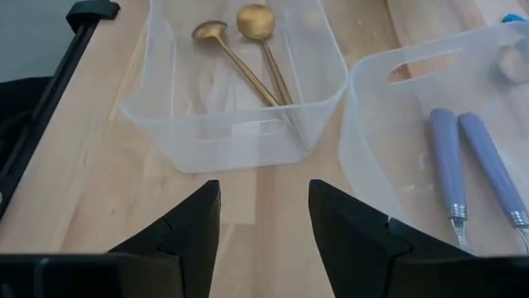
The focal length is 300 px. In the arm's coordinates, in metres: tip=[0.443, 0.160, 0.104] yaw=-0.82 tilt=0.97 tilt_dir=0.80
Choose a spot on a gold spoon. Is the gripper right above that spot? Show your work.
Gold spoon: pixel (210, 29)
Spot straight below the gripper: (270, 264)
Offset right in the picture ≈ -0.052 m
Offset up in the picture ≈ 0.227 m
Picture right, in the arm's axes = (cos(yaw), sin(yaw)) = (cos(-0.82), sin(-0.82)) = (0.682, -0.731)
Picture up, in the arm's axes = (-sin(yaw), cos(yaw)) = (0.731, 0.682)
Move = offset right × picture right + offset up × picture up = -0.052 × (0.682, -0.731) + 0.227 × (0.731, 0.682) = (0.130, 0.193) m
Target = tip + move = (0.443, 0.160) + (0.130, 0.193) = (0.573, 0.353) m
Length of the move = √(0.130² + 0.193²) = 0.233 m
Lined up (within 0.02 m)? 0.233 ≥ 0.02, so no
